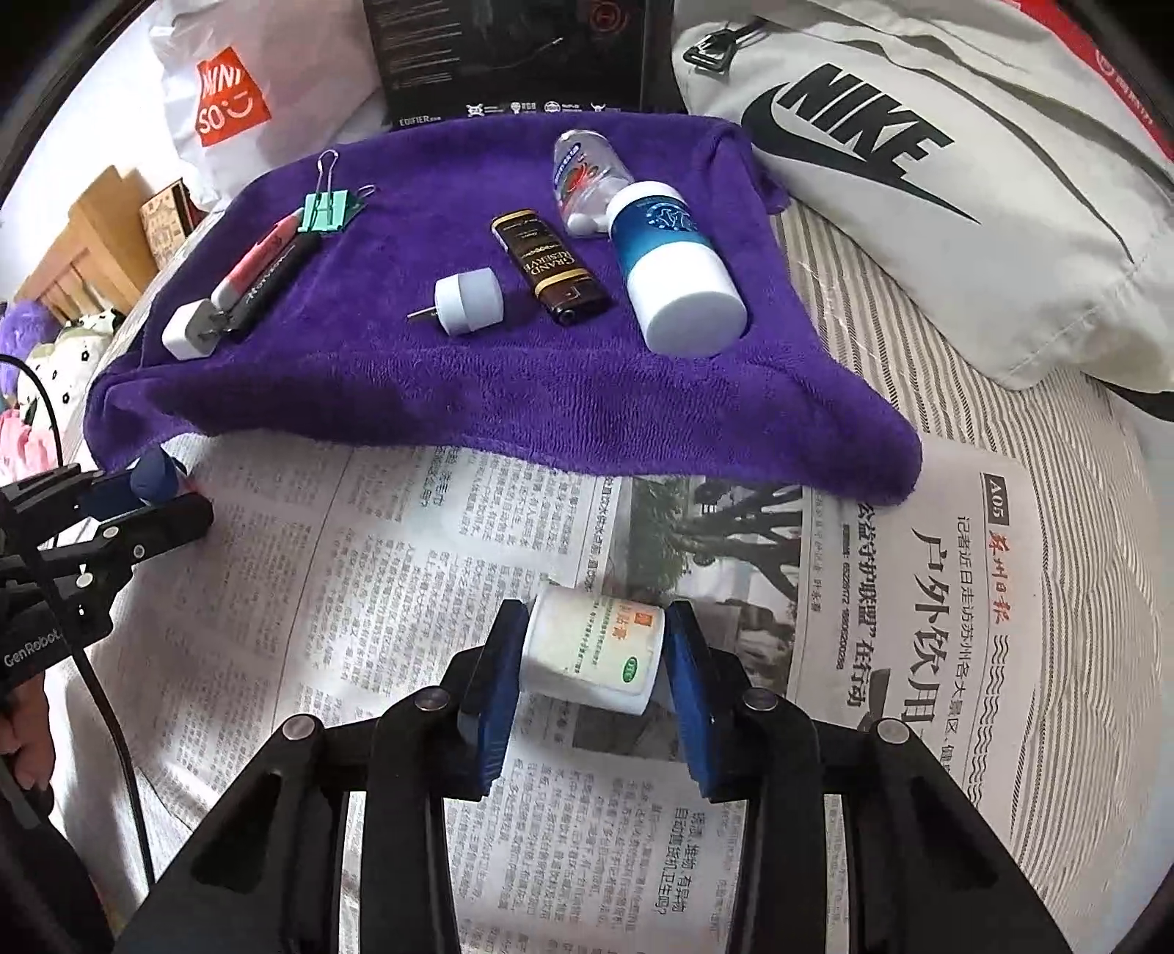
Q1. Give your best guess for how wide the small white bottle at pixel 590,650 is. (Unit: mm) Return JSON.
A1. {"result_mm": 32}

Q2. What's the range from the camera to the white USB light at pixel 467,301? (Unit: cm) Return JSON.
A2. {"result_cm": 14.6}

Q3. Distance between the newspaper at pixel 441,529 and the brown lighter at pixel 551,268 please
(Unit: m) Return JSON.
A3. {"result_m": 0.109}

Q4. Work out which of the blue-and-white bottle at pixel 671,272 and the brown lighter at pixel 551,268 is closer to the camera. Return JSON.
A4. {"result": "blue-and-white bottle"}

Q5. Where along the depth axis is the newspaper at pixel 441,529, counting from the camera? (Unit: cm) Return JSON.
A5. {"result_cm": 13.7}

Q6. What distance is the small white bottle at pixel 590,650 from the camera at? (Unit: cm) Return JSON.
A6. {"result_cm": 10.0}

